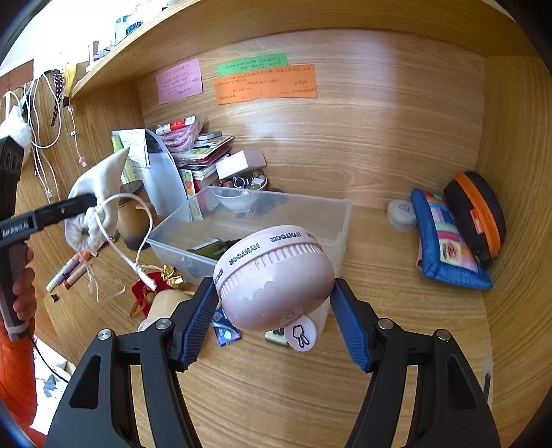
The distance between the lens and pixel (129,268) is 32.3 centimeters.
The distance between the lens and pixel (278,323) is 9.5 centimeters.
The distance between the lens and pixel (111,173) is 15.7 centimeters.
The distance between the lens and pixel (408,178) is 33.0 centimeters.
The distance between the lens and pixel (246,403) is 15.5 centimeters.
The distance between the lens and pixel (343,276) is 27.6 centimeters.
